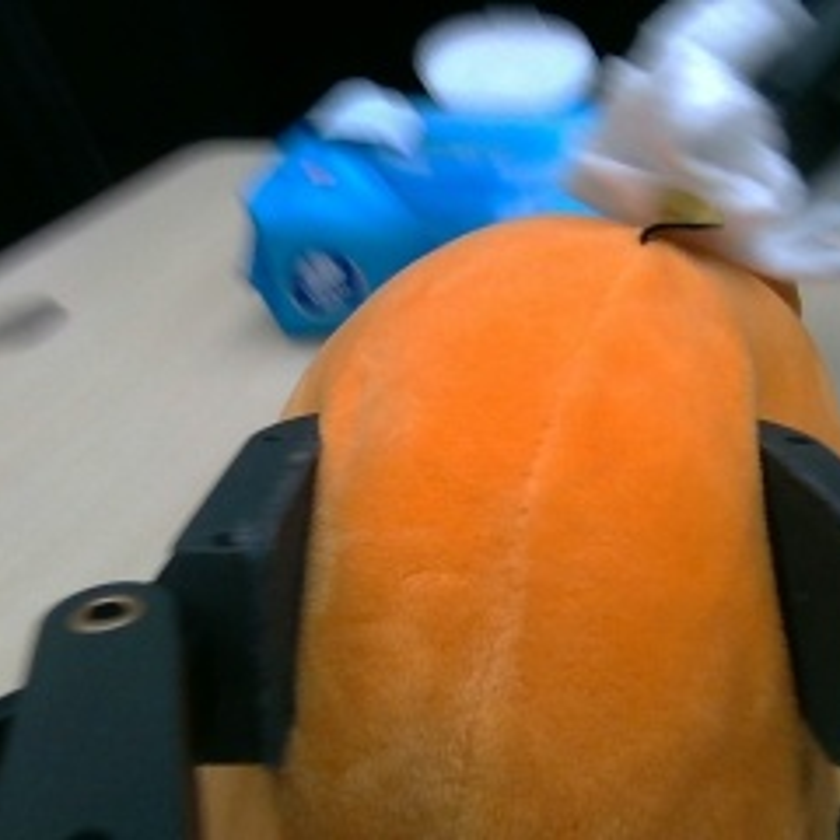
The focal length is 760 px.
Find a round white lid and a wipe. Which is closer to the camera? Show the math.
Round white lid: at (505, 61), depth ≈ 38.2 cm
Wipe: at (722, 148), depth ≈ 10.9 cm
Depths: 10.9 < 38.2
Closer to the camera: wipe
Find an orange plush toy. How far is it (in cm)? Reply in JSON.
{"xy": [558, 526], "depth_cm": 7.5}
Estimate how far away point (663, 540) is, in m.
0.076
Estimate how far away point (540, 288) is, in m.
0.090
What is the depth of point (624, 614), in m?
0.073
